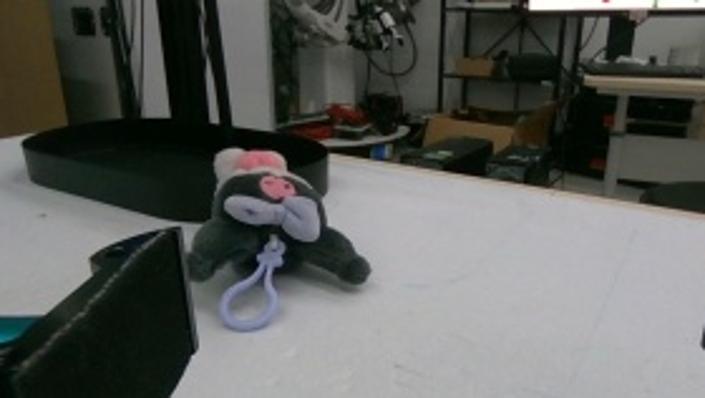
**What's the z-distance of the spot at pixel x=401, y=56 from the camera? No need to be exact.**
Maybe 341 centimeters.

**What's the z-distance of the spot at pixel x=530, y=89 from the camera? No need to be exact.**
Maybe 309 centimeters.

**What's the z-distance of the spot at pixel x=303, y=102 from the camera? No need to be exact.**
Maybe 318 centimeters.

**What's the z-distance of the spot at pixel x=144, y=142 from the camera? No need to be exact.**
Maybe 59 centimeters.

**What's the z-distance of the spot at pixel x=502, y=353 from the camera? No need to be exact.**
Maybe 22 centimeters.

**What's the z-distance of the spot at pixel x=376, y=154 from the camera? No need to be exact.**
Maybe 306 centimeters.

